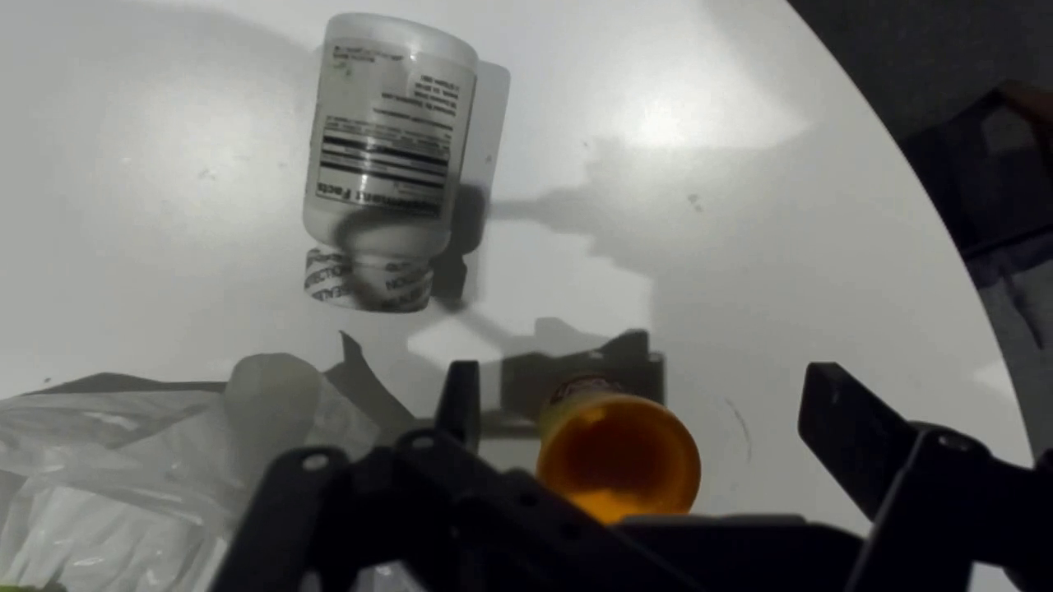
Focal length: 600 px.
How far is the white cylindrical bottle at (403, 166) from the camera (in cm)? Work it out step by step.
Physical span ≈ 4.4 cm
Opposite edges: (310, 153), (459, 174)
Span in the image = √((459 - 310)² + (174 - 153)²) = 150 px
Distance = focal length × physical span / span in the image = 600 × 4.4 / 150 = 17.6 cm
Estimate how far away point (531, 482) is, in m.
0.10
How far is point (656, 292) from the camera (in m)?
0.24
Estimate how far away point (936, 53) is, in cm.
102.3
